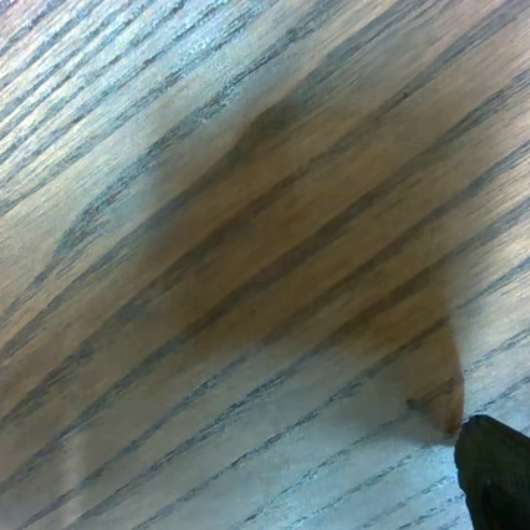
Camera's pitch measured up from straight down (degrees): 14
